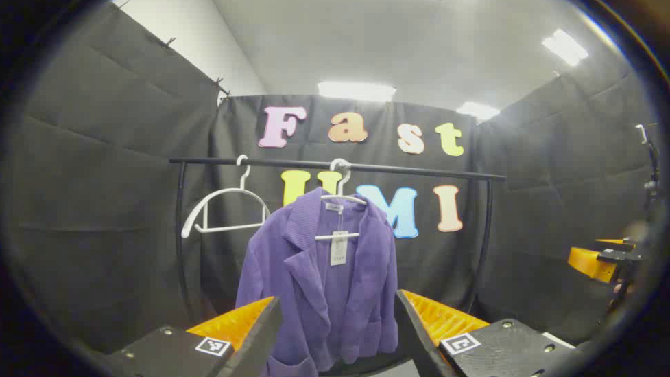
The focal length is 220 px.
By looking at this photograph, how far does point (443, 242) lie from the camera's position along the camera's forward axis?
106.9cm

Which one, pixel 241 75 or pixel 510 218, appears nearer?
pixel 510 218

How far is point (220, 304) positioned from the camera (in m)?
1.059

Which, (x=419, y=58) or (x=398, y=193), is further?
(x=419, y=58)

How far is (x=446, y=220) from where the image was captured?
1.080 metres

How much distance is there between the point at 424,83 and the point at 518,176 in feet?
8.078

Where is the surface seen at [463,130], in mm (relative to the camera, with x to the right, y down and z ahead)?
(786, -399, 1125)

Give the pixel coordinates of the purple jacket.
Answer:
(321, 279)

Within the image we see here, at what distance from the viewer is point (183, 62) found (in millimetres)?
906

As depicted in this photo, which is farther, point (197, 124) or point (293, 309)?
point (197, 124)

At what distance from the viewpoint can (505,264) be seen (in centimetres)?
81.3

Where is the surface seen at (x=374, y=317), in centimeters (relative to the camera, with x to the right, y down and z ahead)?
(11.8, 43.4, 53.9)

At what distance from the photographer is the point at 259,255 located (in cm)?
36.6

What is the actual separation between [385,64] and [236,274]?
303.3 centimetres

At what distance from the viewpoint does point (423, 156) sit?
3.858 ft

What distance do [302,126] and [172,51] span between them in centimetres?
105.4

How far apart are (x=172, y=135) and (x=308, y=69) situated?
2.436 meters

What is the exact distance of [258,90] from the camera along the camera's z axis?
2735 mm
